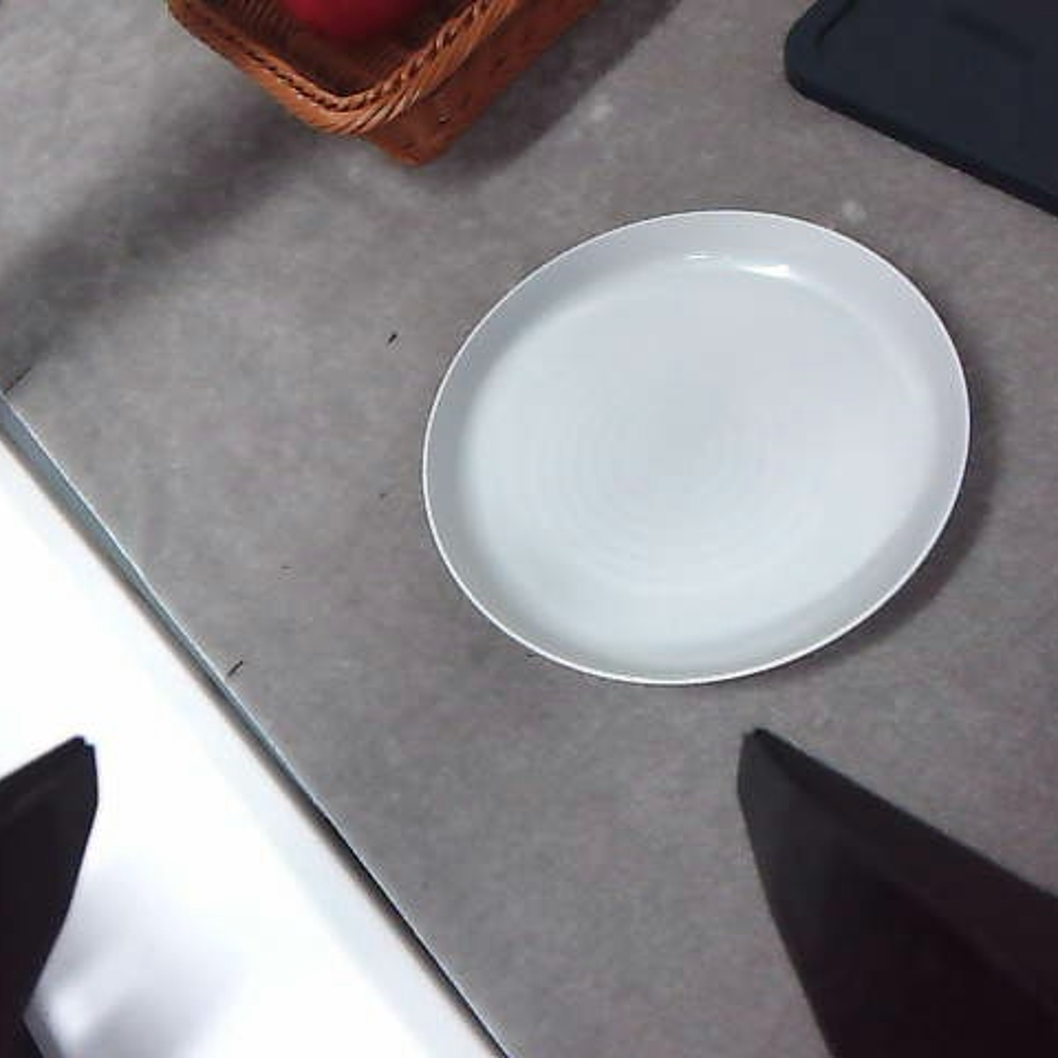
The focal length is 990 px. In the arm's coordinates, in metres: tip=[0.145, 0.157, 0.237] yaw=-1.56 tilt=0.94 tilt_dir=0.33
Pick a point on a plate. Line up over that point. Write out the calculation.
Plate: at (699, 441)
Where the gripper would land: (699, 947)
Error right in the image ≈ 0.023 m
Error up in the image ≈ 0.168 m
Image right, in the arm's axes = (cos(yaw), sin(yaw)) = (cos(-1.56), sin(-1.56)) = (0.011, -1.000)
Image up, in the arm's axes = (-sin(yaw), cos(yaw)) = (1.000, 0.011)
Move = error right × image right + error up × image up = 0.023 × (0.011, -1.000) + 0.168 × (1.000, 0.011) = (0.168, -0.021) m
Goal = tip + move = (0.145, 0.157) + (0.168, -0.021) = (0.313, 0.136) m
Length of the move = √(0.168² + (-0.021)²) = 0.169 m
Lined up before moving (within 0.02 m)? 0.169 ≥ 0.02, so no
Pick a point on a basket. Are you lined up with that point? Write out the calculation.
Basket: at (402, 76)
Where the gripper would land: (699, 947)
Error right in the image ≈ -0.067 m
Error up in the image ≈ 0.323 m
Image right, in the arm's axes = (cos(yaw), sin(yaw)) = (cos(-1.56), sin(-1.56)) = (0.011, -1.000)
Image up, in the arm's axes = (-sin(yaw), cos(yaw)) = (1.000, 0.011)
Move = error right × image right + error up × image up = -0.067 × (0.011, -1.000) + 0.323 × (1.000, 0.011) = (0.322, 0.071) m
Goal = tip + move = (0.145, 0.157) + (0.322, 0.071) = (0.467, 0.228) m
Length of the move = √(0.322² + 0.071²) = 0.330 m
Lined up (within 0.02 m)? 0.330 ≥ 0.02, so no
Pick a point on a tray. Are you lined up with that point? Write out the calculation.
Tray: at (986, 91)
Where the gripper would land: (699, 947)
Error right in the image ≈ 0.143 m
Error up in the image ≈ 0.288 m
Image right, in the arm's axes = (cos(yaw), sin(yaw)) = (cos(-1.56), sin(-1.56)) = (0.011, -1.000)
Image up, in the arm's axes = (-sin(yaw), cos(yaw)) = (1.000, 0.011)
Move = error right × image right + error up × image up = 0.143 × (0.011, -1.000) + 0.288 × (1.000, 0.011) = (0.290, -0.140) m
Goal = tip + move = (0.145, 0.157) + (0.290, -0.140) = (0.435, 0.017) m
Length of the move = √(0.290² + (-0.140)²) = 0.322 m
Lined up (within 0.02 m)? 0.322 ≥ 0.02, so no
